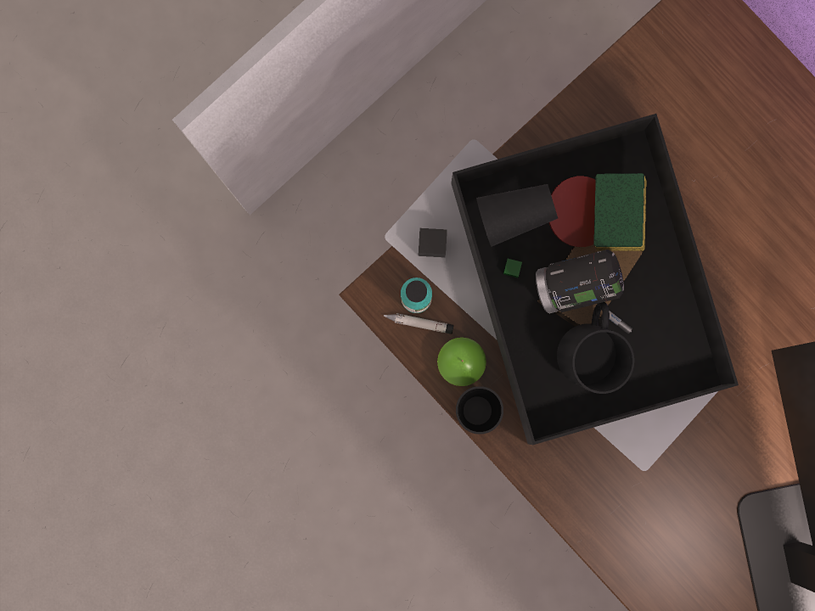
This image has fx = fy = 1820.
| the point at (779,549) z distance from camera | 2.64 m |
| sensor-to-cube located at (512,267) distance | 2.65 m |
| the marker located at (421,322) camera range | 2.66 m |
| nearer the camera, the coaster located at (575,211) or the point at (52,440) | The coaster located at (575,211) |
| estimated depth of the bottle located at (416,295) | 2.53 m |
| estimated 3D distance, the cube located at (512,267) to the marker located at (421,322) | 0.16 m |
